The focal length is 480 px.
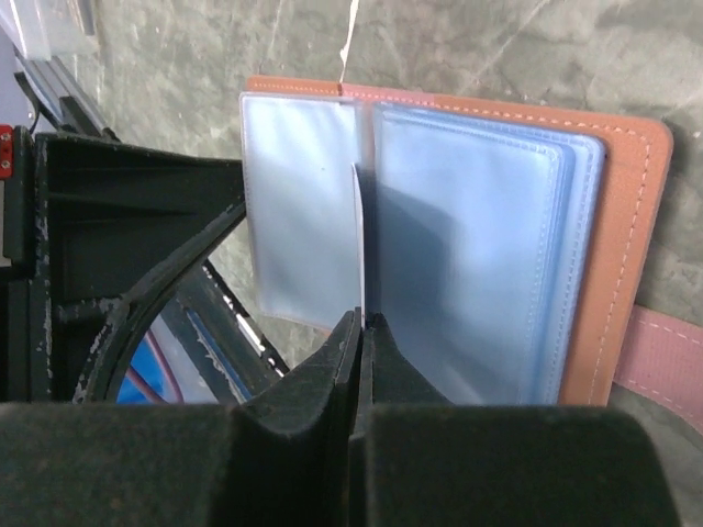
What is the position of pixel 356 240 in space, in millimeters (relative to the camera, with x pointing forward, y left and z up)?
(164, -2, 8)

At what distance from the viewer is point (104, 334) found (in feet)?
0.50

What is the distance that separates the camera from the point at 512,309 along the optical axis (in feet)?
0.39

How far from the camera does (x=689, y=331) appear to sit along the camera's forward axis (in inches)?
3.78

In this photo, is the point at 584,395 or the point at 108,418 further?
the point at 584,395

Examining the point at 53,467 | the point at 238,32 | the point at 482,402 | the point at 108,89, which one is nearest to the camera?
the point at 53,467

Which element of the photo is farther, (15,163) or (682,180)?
(15,163)

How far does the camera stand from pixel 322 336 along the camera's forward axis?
0.733ft

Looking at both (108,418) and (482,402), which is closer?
(108,418)

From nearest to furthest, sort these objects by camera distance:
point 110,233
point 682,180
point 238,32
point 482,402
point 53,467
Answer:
point 53,467
point 682,180
point 482,402
point 110,233
point 238,32

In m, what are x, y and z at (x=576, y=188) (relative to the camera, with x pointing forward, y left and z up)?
(0.098, -0.048, 0.016)

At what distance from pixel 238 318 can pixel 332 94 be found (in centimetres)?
17.7

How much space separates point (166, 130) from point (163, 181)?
0.409ft

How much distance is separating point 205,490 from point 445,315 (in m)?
0.11

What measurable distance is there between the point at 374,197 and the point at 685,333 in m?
0.09

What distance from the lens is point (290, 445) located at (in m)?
0.04

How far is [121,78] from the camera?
0.33m

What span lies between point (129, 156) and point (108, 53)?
0.677 feet

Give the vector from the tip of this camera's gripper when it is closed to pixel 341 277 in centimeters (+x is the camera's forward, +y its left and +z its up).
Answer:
(3.1, 0.8, 1.3)

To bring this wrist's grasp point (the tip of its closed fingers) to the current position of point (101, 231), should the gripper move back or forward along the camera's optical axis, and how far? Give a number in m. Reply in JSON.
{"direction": "forward", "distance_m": 0.024}

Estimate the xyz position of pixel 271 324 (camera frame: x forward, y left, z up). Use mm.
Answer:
(265, 43, -33)

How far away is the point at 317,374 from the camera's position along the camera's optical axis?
0.09 metres

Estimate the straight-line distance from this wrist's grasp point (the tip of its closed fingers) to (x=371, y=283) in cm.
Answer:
1.6

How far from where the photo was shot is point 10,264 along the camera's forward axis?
141 millimetres

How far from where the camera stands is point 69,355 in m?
0.15

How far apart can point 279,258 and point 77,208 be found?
2.85 inches

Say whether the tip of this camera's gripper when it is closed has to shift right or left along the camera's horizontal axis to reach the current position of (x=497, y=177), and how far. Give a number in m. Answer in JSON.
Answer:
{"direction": "right", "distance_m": 0.030}
